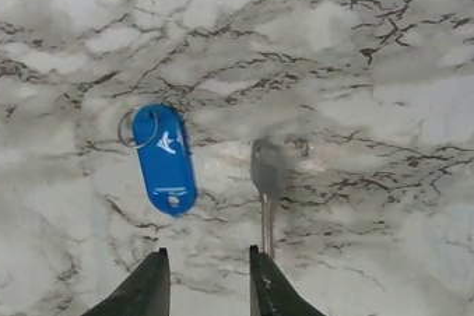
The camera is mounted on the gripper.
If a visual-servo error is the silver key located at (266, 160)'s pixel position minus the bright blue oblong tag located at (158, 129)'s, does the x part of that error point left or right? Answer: right
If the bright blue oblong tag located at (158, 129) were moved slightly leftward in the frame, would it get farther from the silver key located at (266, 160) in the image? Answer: yes
